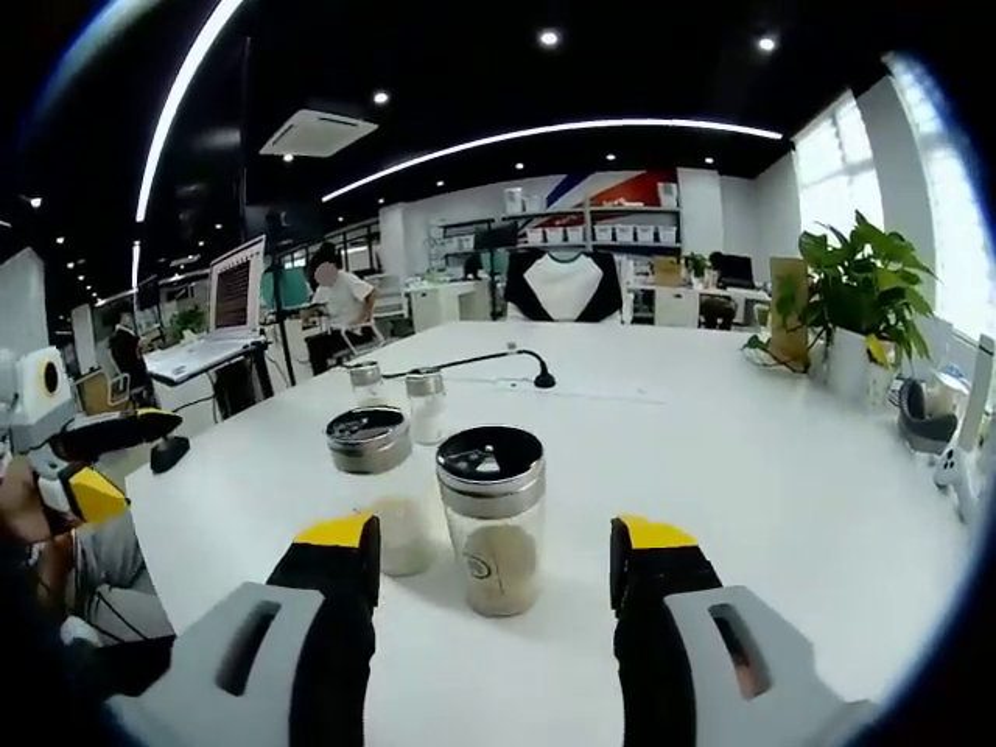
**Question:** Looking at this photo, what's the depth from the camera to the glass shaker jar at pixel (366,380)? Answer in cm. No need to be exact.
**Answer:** Somewhere near 42 cm.

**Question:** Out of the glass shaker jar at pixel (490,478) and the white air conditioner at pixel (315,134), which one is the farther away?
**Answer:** The white air conditioner, by depth.

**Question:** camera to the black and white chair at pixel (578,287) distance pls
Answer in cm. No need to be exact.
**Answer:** About 125 cm from the camera.

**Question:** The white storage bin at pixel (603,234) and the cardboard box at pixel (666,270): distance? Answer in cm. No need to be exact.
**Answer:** Close to 224 cm.

